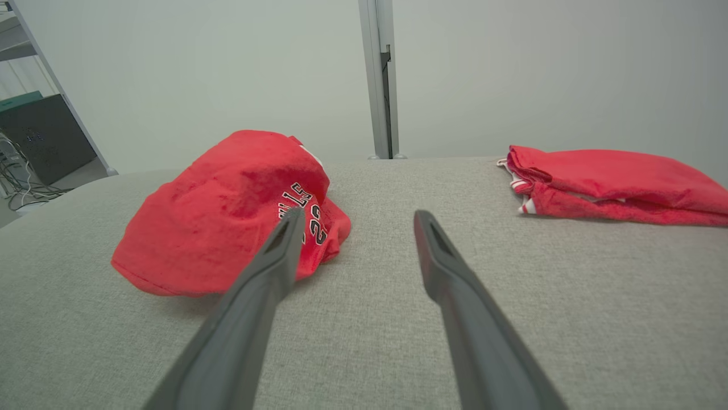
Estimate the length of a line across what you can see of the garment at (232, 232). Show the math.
Real size ≈ 15.7 cm
Opposite edges: (153, 293), (321, 165)
Size in the image = sqrt((321 - 153)^2 + (293 - 165)^2) = 211 px
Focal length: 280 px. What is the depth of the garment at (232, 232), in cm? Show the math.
Distance from the camera = focal length * real size / size in the image = 280 * 15.7 / 211 = 20.8 cm
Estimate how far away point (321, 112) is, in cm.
69.6
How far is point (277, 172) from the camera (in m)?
0.226
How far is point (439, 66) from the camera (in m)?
0.589
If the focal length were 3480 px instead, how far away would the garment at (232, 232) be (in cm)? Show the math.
Distance from the camera = focal length * real size / size in the image = 3480 * 15.7 / 211 = 258.9 cm
